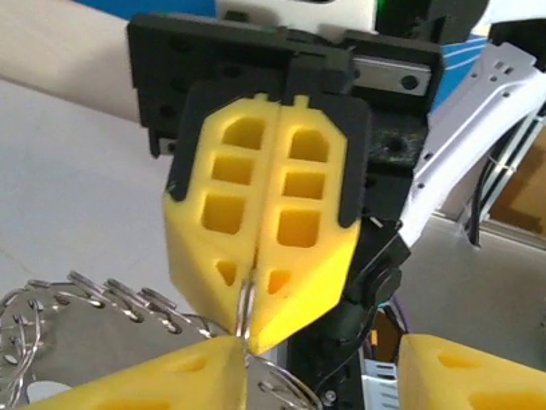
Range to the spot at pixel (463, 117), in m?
0.426 m
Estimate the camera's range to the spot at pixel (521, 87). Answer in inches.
16.0 in
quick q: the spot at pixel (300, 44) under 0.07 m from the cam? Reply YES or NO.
NO
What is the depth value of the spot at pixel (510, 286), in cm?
70.9 cm
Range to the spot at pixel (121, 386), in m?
0.077 m
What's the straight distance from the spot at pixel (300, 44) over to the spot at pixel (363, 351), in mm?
428 mm
